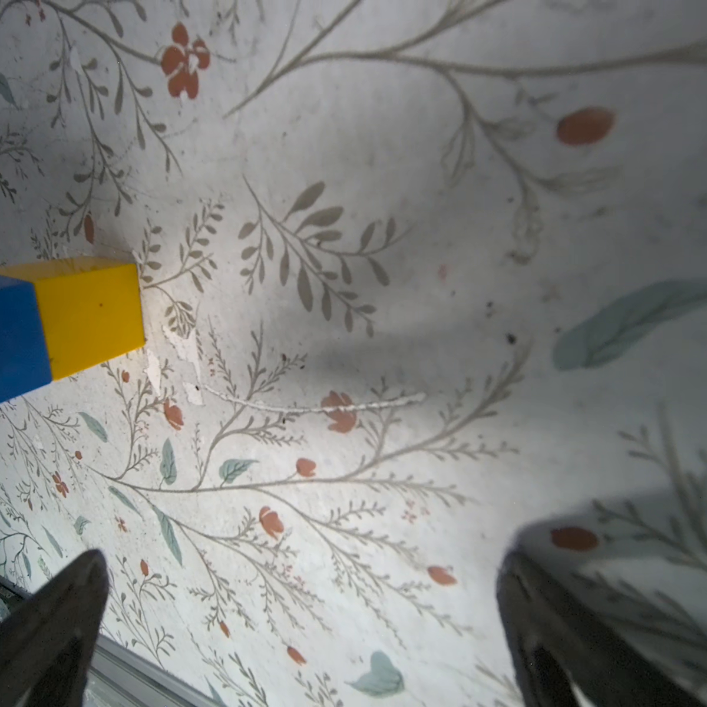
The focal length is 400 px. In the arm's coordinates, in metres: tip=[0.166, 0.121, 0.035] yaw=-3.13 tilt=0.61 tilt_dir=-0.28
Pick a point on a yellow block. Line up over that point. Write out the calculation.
Yellow block: at (89, 307)
Spot straight below the gripper: (365, 502)
Offset right in the image: about -0.099 m
Offset up in the image: about 0.047 m
Image right, in the arm's axes = (cos(yaw), sin(yaw)) = (cos(-3.13), sin(-3.13)) = (-1.000, -0.012)
Image up, in the arm's axes = (-sin(yaw), cos(yaw)) = (0.012, -1.000)
Move = offset right * image right + offset up * image up = -0.099 * (-1.000, -0.012) + 0.047 * (0.012, -1.000) = (0.100, -0.046) m
New position = tip + move = (0.166, 0.121) + (0.100, -0.046) = (0.266, 0.075) m
Distance to move = sqrt(0.100^2 + (-0.046)^2) = 0.110 m
Lined up before the move (within 0.02 m)? 0.110 >= 0.02, so no
